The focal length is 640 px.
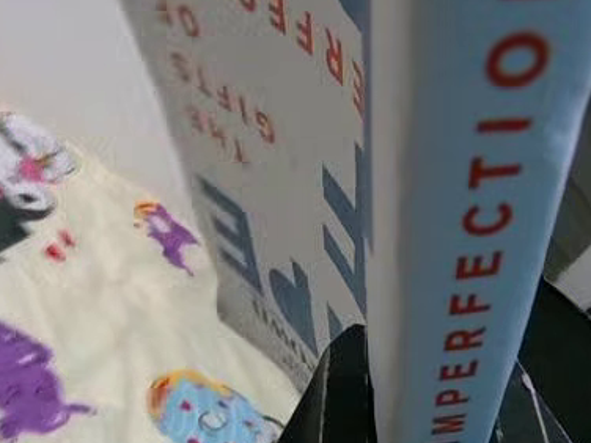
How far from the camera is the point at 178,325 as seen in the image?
81.4 centimetres

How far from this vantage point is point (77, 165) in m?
0.890

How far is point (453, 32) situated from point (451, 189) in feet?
0.045

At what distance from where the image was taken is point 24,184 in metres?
0.777

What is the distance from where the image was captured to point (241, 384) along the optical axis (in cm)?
80.5

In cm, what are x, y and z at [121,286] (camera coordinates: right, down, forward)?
(-20.2, 7.8, 78.3)

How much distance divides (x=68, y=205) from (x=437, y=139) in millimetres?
823

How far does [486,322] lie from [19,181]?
786 mm

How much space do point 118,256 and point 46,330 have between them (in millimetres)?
246

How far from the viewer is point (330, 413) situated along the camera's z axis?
0.075 metres

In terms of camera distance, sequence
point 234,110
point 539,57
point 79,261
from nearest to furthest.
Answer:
point 539,57, point 234,110, point 79,261

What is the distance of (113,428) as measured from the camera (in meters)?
0.553

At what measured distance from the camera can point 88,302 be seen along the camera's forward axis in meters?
0.697

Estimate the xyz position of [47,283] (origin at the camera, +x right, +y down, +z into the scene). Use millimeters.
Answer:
(-244, 63, 668)

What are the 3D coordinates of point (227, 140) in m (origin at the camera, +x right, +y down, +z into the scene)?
(-0.018, -0.022, 0.178)

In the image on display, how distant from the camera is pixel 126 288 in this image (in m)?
0.789

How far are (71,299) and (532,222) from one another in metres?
0.673

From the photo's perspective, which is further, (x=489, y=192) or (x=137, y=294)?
(x=137, y=294)

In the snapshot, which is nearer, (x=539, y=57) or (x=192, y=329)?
(x=539, y=57)

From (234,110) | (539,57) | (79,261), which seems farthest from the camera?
(79,261)

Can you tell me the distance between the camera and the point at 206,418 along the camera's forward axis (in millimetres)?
678

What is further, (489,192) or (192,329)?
(192,329)

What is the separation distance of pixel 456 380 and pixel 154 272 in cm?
84.6
